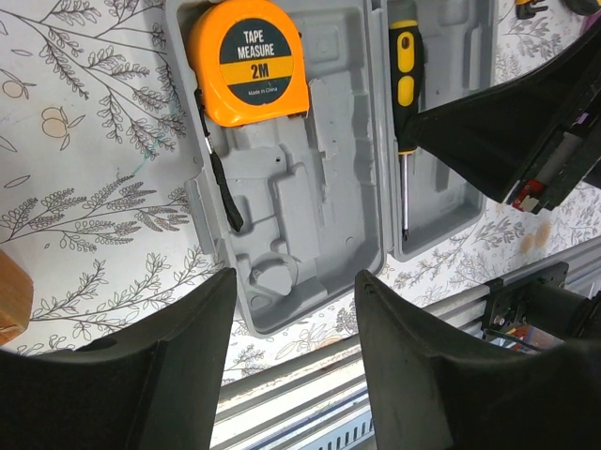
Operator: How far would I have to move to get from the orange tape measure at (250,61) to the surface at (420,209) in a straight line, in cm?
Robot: 19.4 cm
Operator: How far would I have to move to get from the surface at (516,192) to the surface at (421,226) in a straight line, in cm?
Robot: 11.2 cm
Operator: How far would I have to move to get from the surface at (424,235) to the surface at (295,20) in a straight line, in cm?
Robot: 20.0 cm
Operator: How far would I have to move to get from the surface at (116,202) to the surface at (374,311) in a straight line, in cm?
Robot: 14.8 cm
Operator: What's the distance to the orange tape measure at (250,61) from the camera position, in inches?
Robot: 7.0 in
